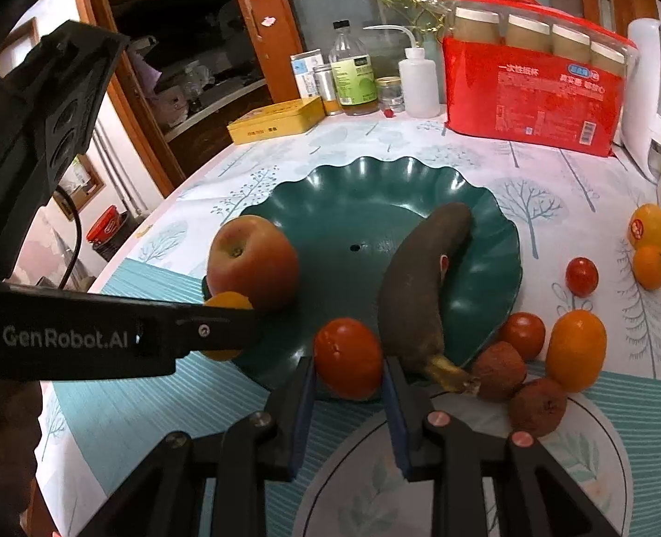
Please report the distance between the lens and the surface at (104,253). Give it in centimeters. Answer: approx. 100.6 cm
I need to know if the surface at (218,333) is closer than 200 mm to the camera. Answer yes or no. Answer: yes
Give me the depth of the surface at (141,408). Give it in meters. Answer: approx. 0.176 m
